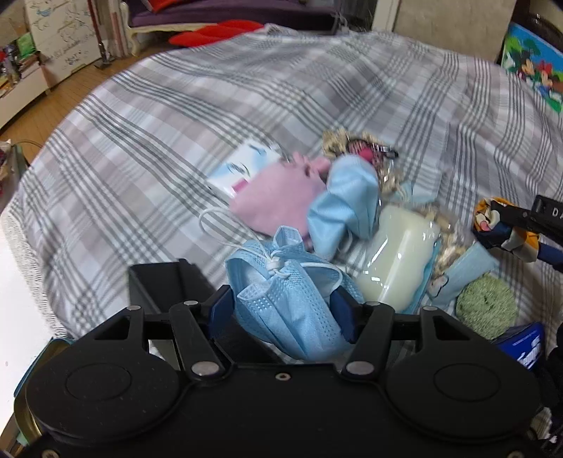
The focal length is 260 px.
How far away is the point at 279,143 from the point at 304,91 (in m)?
0.10

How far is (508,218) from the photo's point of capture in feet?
0.59

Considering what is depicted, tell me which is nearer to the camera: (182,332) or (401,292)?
(182,332)

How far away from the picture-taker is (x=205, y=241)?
253 mm

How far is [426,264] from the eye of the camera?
190 mm

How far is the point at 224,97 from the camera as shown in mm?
344

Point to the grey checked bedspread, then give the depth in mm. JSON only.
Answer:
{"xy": [217, 106], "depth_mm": 336}

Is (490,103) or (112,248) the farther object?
(490,103)

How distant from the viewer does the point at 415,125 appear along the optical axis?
364 mm

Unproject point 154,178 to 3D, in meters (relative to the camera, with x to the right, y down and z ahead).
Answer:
(-0.155, -0.062, 0.283)

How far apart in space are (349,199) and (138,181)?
242mm

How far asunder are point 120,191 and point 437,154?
1.400ft

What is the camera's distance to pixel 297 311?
4.81 inches

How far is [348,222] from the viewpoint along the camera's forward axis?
0.655 feet

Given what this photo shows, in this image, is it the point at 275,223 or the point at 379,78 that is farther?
the point at 379,78

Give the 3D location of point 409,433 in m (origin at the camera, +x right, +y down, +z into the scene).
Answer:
(0.026, 0.042, 0.038)

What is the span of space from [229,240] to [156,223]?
0.09 m

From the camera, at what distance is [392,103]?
0.40 m
